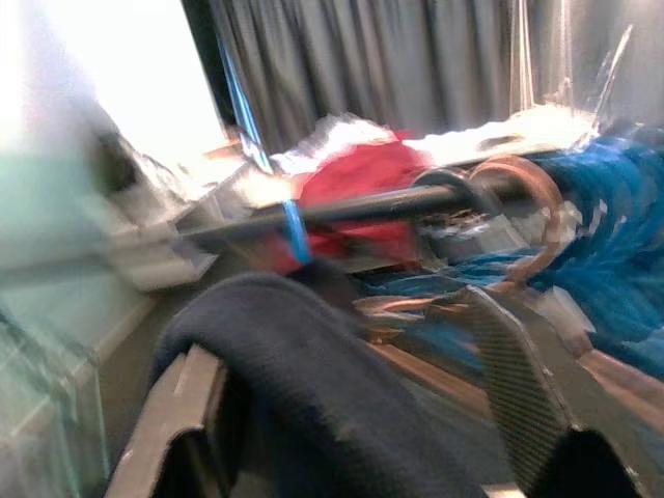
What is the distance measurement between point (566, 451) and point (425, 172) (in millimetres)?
213

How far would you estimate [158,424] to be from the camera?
0.217 feet

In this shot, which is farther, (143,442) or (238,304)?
(238,304)

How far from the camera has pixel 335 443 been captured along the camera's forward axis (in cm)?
7.4

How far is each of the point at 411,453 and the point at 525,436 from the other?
21 mm

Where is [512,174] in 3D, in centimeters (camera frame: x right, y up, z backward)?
(10.3, 3.8, -23.8)

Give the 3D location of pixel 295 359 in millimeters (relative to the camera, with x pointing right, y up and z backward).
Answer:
(-7, -23, -80)

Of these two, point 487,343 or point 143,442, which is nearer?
point 143,442

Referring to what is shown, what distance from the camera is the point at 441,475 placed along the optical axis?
0.258 ft

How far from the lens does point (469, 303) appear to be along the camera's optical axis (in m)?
0.100

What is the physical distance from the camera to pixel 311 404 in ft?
0.248

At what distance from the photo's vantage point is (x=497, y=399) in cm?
8.8

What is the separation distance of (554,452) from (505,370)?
19 millimetres

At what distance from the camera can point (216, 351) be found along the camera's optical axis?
0.253 feet

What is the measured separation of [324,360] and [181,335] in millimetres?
28

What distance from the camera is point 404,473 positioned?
75 mm

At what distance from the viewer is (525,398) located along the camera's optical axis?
0.253 feet

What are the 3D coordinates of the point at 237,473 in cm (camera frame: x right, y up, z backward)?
(-1.6, -4.0, -7.3)
